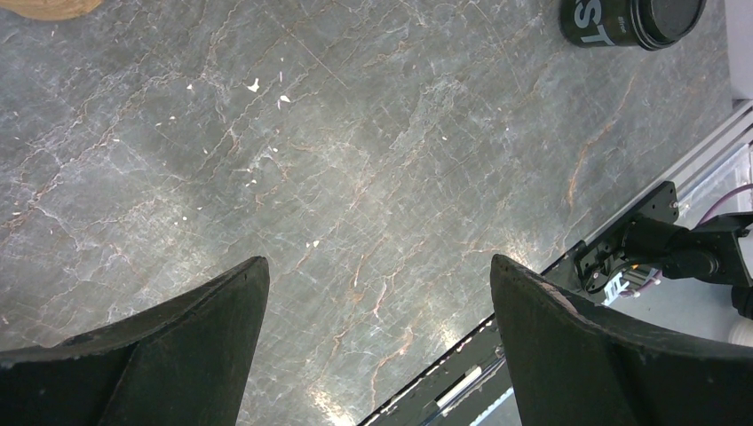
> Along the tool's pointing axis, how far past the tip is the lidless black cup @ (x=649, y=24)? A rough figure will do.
Approx. 25 centimeters
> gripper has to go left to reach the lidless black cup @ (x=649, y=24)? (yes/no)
No
